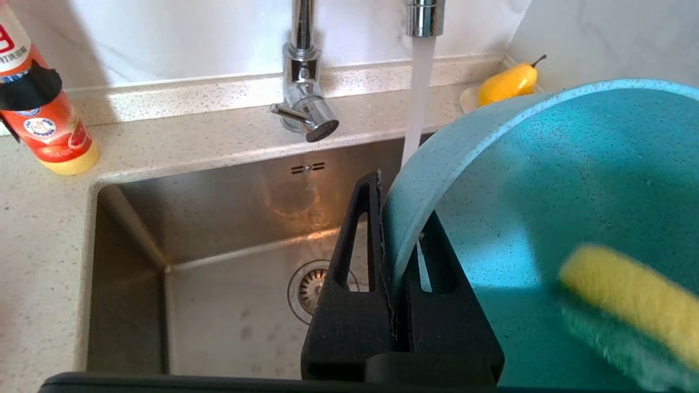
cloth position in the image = Not in this picture.
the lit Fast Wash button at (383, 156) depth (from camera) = No lit Fast Wash button in this image.
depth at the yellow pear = 20.3in.
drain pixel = (311, 284)
